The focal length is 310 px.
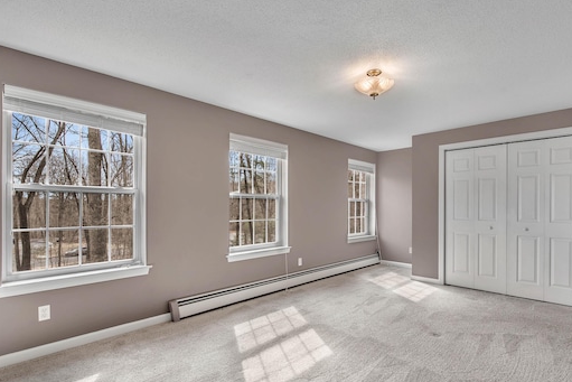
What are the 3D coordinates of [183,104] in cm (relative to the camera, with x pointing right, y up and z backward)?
(-114, 95, -355)

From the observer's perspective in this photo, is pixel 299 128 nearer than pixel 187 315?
No

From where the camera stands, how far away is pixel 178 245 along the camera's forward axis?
135 inches

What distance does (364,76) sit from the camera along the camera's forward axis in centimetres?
295

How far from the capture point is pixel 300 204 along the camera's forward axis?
489 cm

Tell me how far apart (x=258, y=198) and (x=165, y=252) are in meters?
1.51

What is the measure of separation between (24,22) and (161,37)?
2.88 ft

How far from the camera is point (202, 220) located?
12.0ft

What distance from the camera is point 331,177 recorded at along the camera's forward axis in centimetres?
552

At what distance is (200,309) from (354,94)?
9.53 feet

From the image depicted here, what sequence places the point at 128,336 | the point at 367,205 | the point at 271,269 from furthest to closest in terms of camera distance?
the point at 367,205, the point at 271,269, the point at 128,336

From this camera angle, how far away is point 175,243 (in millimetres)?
3406

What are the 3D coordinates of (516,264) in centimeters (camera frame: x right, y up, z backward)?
(310, -100, -413)

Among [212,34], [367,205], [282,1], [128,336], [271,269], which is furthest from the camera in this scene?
[367,205]

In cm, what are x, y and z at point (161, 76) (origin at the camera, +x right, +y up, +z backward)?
(-117, 107, -304)

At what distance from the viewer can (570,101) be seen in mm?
3592

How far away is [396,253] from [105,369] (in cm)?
536

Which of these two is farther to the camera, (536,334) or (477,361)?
(536,334)

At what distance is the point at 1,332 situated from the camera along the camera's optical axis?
238 cm

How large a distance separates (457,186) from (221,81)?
372cm

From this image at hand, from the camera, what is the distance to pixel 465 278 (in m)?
4.58

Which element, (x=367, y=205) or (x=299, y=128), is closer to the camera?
(x=299, y=128)

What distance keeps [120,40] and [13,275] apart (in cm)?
203
